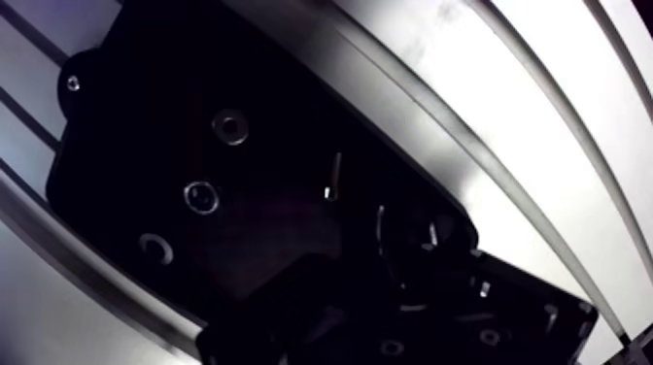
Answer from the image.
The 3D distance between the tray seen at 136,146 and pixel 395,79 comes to 12.9 cm.
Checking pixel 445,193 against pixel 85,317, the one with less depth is pixel 445,193.
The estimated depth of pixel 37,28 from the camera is 15.3 cm.
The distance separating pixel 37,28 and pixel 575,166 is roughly 30.8 cm.
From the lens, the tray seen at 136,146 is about 17.1 cm away.
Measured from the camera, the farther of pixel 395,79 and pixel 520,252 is pixel 520,252.
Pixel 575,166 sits 16.6 cm from the camera.
